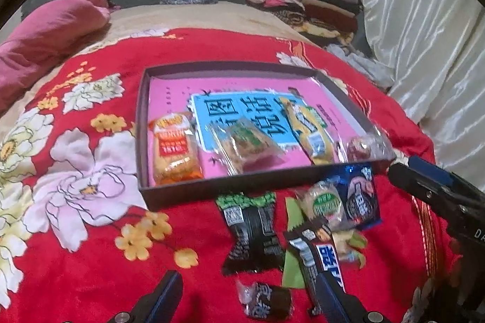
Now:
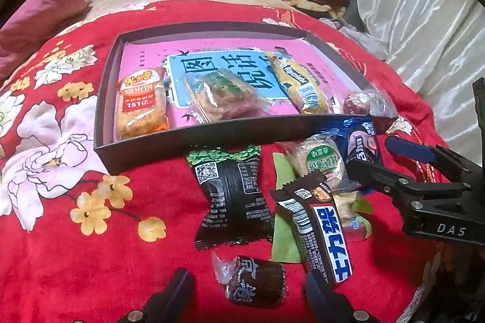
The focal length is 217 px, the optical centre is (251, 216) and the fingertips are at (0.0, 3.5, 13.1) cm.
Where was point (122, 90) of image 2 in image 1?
[156, 132]
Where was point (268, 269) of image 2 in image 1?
[280, 293]
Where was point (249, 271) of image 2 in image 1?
[265, 294]
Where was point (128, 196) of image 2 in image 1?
[167, 231]
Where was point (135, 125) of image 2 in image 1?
[172, 170]
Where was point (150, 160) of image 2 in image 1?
[184, 200]
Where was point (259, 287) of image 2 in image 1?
[272, 307]
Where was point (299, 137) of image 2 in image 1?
[307, 182]
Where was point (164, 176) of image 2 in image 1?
[197, 215]
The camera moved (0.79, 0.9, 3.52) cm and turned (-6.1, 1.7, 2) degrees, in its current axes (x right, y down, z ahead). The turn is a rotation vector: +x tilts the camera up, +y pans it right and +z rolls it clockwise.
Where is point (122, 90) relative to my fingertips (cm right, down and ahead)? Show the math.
In image 1: (156, 132)
Lens distortion: too large to triangulate
Depth by eye ≈ 13.0 cm
Right of the camera ≈ -10.4 cm
Down from the camera ≈ -10.2 cm
From the fingertips = (right, down, depth) - fingertips = (-10.4, -10.2, 13.0) - (0.0, 3.5, 13.1) = (-10.4, -13.7, -0.1) cm
Between the fingers? no
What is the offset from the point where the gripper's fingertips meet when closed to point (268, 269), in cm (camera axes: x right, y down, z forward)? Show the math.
In image 1: (280, 293)
Lens distortion: small
Corrected for the turn = (280, 293) rotated by (6.1, -1.7, -2) degrees = (275, 267)
Disparity in x = 275 - 268 = 7 px, too small to triangulate
Depth by eye ≈ 11.7 cm
Right of the camera = (x - centre x) × depth / focal length = (268 - 251) × 11.7 / 217 = 0.9 cm
Down from the camera = (y - centre y) × depth / focal length = (269 - 216) × 11.7 / 217 = 2.9 cm
From the fingertips = (right, down, depth) - fingertips = (0.9, 2.9, 11.7) - (0.0, 3.5, 13.1) = (0.9, -0.6, -1.4) cm
Between the fingers? yes
